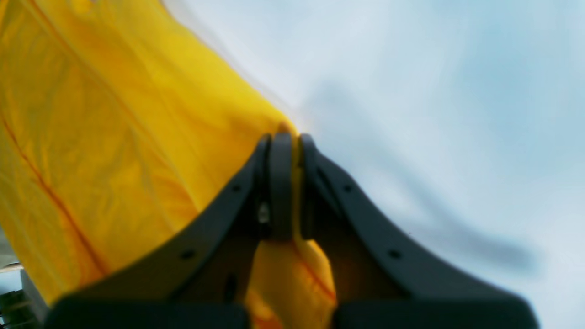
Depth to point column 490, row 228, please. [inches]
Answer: 5
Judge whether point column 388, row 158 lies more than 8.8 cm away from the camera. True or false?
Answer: true
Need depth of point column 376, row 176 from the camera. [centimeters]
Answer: 14
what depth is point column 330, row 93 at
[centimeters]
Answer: 14
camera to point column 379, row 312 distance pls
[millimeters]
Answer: 39
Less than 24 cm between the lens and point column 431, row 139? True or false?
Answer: true
